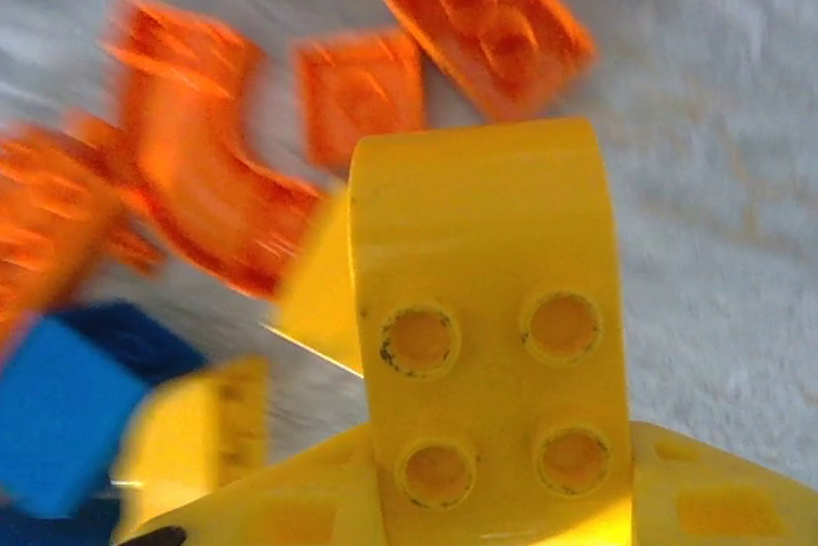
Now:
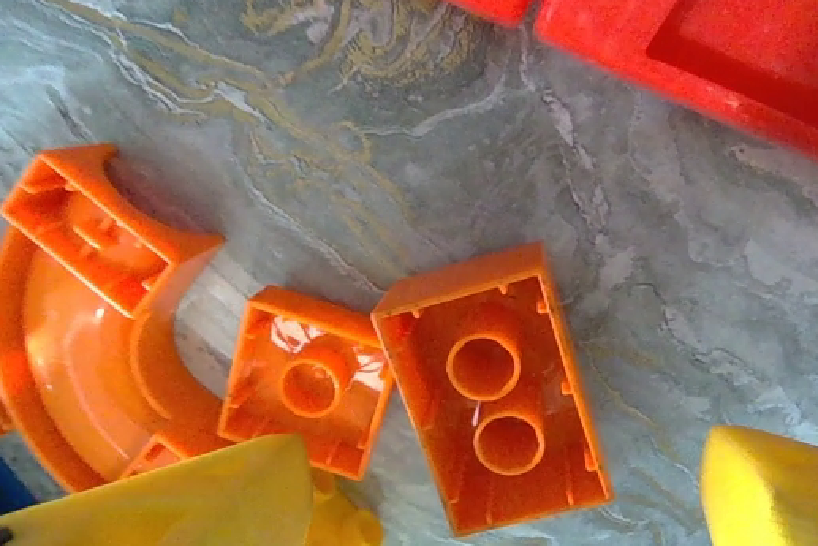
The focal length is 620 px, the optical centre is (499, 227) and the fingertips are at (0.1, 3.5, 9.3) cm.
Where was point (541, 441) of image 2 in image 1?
[534, 43]
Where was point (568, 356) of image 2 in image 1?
out of view
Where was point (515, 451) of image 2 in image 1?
[521, 59]
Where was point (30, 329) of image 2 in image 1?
[156, 161]
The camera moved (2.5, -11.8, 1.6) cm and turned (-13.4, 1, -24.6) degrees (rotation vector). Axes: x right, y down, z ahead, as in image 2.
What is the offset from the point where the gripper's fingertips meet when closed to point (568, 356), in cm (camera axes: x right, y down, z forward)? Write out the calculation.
Same point in image 1: out of view, so can't triangulate
Depth ~ 11.1 cm
Right of the camera = (x - centre x) * depth / focal length = (568 - 499) * 11.1 / 620 = 1.2 cm
Down from the camera = (y - centre y) * depth / focal length = (356 - 227) * 11.1 / 620 = 2.3 cm
From the fingertips = (right, down, depth) - fingertips = (1.2, 2.3, 11.1) - (0.1, 3.5, 9.3) = (1.1, -1.2, 1.8) cm
Between the fingers? no
